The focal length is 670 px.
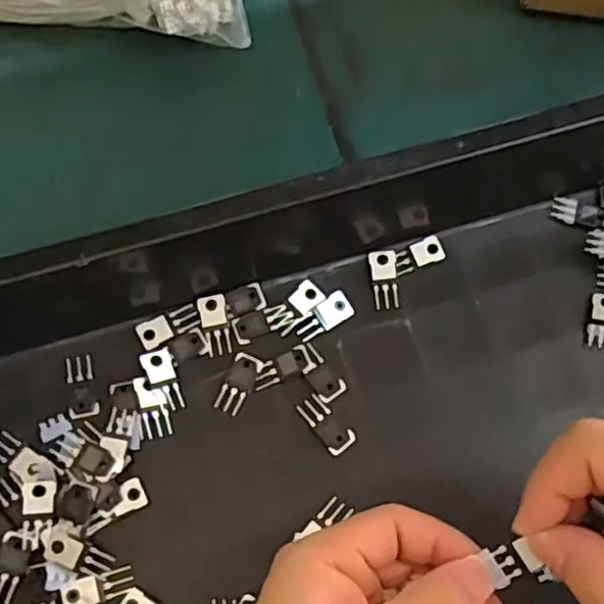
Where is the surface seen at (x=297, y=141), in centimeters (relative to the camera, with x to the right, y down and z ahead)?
(-0.2, -10.2, 44.6)

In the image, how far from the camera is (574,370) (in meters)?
0.367

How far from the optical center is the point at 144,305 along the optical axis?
396 millimetres

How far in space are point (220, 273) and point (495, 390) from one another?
0.170m

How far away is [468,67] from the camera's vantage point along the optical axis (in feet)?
1.461

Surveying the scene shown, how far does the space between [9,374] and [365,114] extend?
265mm

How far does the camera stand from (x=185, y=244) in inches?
16.07

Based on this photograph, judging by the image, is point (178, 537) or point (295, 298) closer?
point (178, 537)

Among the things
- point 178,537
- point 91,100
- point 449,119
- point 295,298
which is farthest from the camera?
point 91,100

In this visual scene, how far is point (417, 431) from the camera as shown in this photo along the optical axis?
362 millimetres

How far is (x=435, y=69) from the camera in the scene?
447 mm

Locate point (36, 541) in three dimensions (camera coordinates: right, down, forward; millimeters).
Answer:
(-133, 121, 341)

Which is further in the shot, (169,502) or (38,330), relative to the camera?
(38,330)

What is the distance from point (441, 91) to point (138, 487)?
11.92 inches

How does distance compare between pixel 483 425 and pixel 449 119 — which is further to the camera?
pixel 449 119

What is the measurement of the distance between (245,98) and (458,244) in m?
0.173

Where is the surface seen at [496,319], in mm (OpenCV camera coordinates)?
(113, 10, 381)

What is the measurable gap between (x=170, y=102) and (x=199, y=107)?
0.019m

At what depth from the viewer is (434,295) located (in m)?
0.388

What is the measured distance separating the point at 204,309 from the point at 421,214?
0.140 m

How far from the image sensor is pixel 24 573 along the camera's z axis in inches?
13.26

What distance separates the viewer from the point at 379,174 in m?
0.344

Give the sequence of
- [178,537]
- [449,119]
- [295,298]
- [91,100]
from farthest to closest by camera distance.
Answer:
[91,100], [449,119], [295,298], [178,537]
